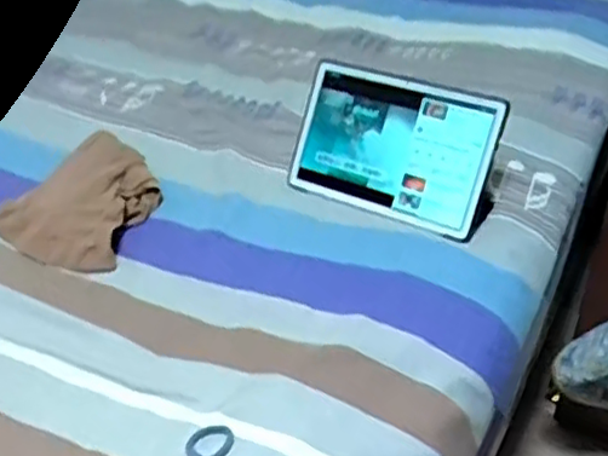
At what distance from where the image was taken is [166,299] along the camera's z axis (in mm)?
823

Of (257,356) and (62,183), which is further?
(62,183)

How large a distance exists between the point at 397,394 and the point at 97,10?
0.994 meters

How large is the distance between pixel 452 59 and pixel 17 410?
74.2cm

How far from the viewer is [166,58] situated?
1296 mm

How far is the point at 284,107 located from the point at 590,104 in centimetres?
42.0

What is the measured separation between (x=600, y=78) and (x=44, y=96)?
0.809m

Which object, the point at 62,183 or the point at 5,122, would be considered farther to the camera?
the point at 5,122

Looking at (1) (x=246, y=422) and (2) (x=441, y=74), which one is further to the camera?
(2) (x=441, y=74)

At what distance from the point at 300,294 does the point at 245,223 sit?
0.108 m

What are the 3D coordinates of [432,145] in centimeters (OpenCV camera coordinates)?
(14.7, -9.4, 87.0)

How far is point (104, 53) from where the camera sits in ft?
4.351

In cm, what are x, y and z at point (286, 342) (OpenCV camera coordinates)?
(-1.7, 11.3, 75.1)

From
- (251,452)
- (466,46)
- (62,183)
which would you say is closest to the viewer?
(251,452)

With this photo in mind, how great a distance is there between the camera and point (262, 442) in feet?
2.143

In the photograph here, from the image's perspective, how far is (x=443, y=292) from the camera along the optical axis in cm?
81.1

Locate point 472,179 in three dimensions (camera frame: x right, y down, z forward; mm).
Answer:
(185, -53, 836)

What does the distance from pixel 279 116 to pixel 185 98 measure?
160 mm

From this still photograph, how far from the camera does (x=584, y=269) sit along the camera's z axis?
1207 mm

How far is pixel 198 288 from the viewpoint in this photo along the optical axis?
0.813 metres

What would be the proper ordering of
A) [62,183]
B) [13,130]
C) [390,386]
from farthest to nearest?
[13,130]
[62,183]
[390,386]

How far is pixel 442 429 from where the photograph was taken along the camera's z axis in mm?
722

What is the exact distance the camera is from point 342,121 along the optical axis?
93.4 centimetres
